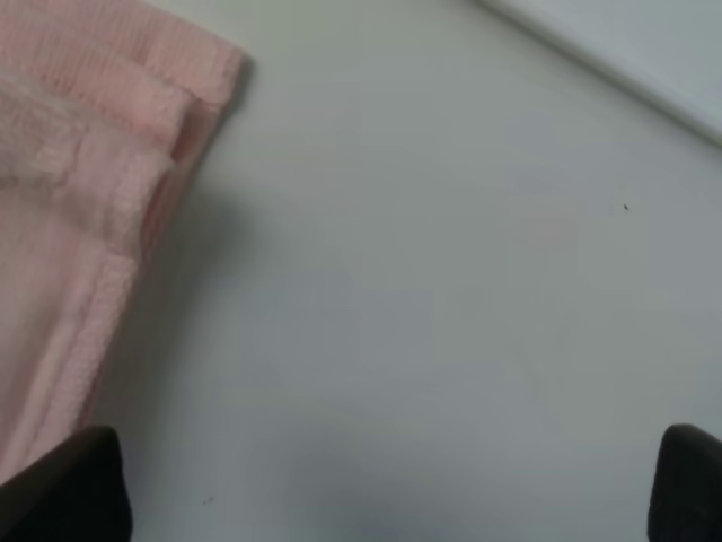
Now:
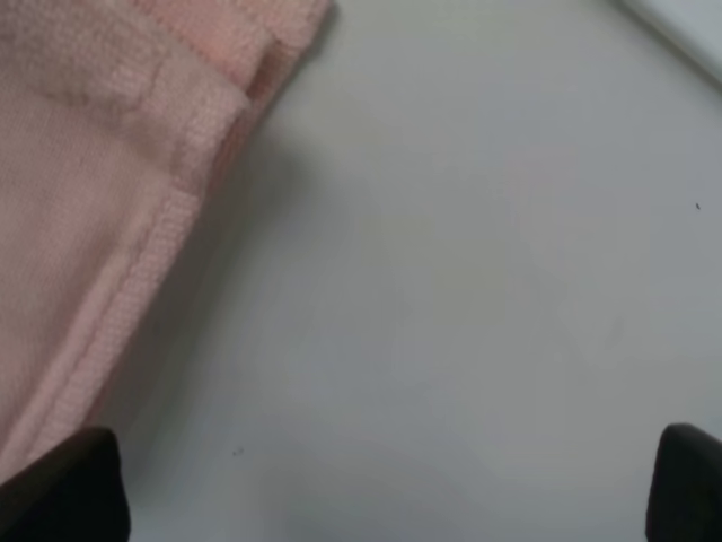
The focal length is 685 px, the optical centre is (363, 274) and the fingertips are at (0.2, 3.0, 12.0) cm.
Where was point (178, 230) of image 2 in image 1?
[119, 293]
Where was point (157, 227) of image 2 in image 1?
[98, 292]
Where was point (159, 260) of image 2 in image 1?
[104, 324]
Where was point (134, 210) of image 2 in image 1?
[75, 279]
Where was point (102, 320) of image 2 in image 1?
[55, 388]
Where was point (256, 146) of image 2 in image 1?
[191, 198]
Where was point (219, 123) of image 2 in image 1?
[143, 187]
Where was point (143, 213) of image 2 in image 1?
[84, 281]
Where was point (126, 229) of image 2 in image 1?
[69, 298]
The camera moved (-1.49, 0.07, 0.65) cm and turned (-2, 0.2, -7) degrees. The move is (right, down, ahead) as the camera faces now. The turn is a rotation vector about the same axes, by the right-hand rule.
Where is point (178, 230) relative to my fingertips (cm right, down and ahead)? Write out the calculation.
Same point in image 1: (119, 293)
Lens distortion: small
Corrected for the turn = (119, 293) rotated by (2, -0.2, 7) degrees = (117, 239)
Parallax in x = 117 - 178 = -61 px
Pixels from centre = 117 - 363 = -246 px
Depth = (focal length * move right - pixels from centre * move ahead) / parallax = (685 * (-1.49) - (-246) * 0.65) / (-61) = (-1020.65 - (-159.9)) / (-61) = -860.75 / (-61) = 14.1 cm
Right of the camera = (x - centre x) * depth / focal length = (178 - 363) * 14.1 / 685 = -3.8 cm
Down from the camera = (y - centre y) * depth / focal length = (230 - 274) * 14.1 / 685 = -0.9 cm
From the fingertips = (right, down, depth) - fingertips = (-3.8, -0.9, 14.1) - (0.2, 3.0, 12.0) = (-4.0, -3.9, 2.1) cm
Would closing now pinch that exact spot? no
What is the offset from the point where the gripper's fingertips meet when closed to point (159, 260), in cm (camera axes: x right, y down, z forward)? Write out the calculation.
Same point in image 1: (104, 324)
Lens distortion: small
Corrected for the turn = (104, 324) rotated by (2, -0.2, 7) degrees = (99, 268)
Parallax in x = 99 - 159 = -60 px
Pixels from centre = 99 - 363 = -264 px
Depth = (focal length * move right - pixels from centre * move ahead) / parallax = (685 * (-1.49) - (-264) * 0.65) / (-60) = (-1020.65 - (-171.6)) / (-60) = -849.05 / (-60) = 14.2 cm
Right of the camera = (x - centre x) * depth / focal length = (159 - 363) * 14.2 / 685 = -4.2 cm
Down from the camera = (y - centre y) * depth / focal length = (260 - 274) * 14.2 / 685 = -0.3 cm
From the fingertips = (right, down, depth) - fingertips = (-4.2, -0.3, 14.2) - (0.2, 3.0, 12.0) = (-4.4, -3.3, 2.2) cm
Would closing now pinch that exact spot? no
